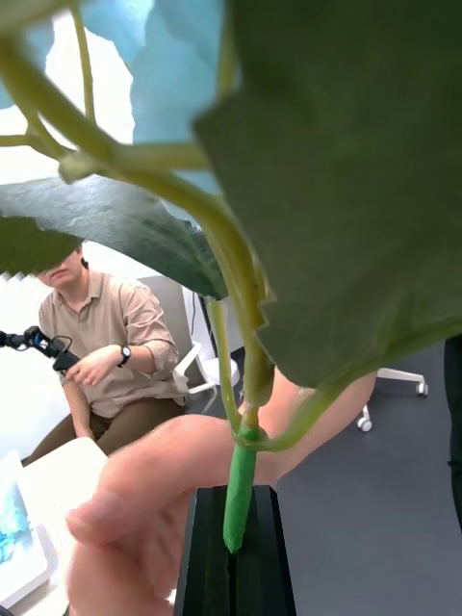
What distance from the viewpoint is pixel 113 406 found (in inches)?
52.53

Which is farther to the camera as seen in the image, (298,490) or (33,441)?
(33,441)

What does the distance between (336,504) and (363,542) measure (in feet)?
0.57

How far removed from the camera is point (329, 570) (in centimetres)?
116.8

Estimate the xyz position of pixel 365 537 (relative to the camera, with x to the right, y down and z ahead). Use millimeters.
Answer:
(464, 763, 1250)

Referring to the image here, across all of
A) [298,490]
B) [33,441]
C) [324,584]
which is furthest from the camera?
[33,441]

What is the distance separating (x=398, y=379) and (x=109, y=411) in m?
1.50

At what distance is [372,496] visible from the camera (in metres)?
1.40

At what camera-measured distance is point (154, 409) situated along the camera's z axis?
1.33 meters

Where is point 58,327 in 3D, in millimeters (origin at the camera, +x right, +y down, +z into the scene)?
(-569, 62, 1277)

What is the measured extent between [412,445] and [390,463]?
0.15 metres

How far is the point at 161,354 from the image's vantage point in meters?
1.16

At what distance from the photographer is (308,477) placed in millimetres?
1551

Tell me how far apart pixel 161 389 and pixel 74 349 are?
0.33 metres

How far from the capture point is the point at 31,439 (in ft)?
6.38

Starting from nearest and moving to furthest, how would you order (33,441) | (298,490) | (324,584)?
(324,584) → (298,490) → (33,441)

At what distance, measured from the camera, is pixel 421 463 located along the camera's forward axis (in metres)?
1.49

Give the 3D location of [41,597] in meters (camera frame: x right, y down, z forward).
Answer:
(-0.302, 0.472, 0.613)

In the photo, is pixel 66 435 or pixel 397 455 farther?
pixel 397 455

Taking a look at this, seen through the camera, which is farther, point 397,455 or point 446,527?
point 397,455

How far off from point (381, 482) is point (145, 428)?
3.048ft

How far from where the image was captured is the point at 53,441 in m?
1.25

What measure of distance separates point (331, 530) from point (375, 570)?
0.612ft
